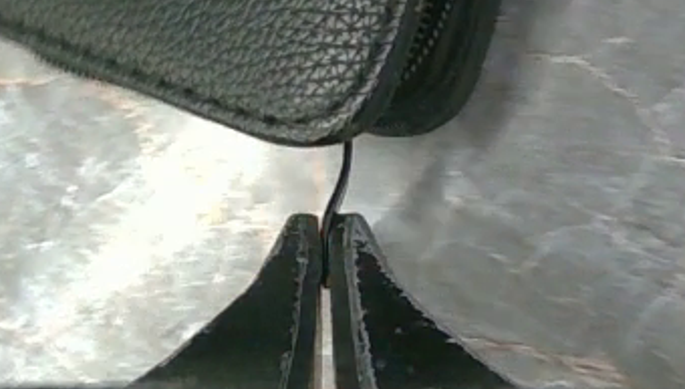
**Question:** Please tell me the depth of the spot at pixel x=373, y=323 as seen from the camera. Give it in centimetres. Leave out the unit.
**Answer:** 9.6

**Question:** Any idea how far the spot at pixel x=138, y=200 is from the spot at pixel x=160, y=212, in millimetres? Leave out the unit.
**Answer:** 6

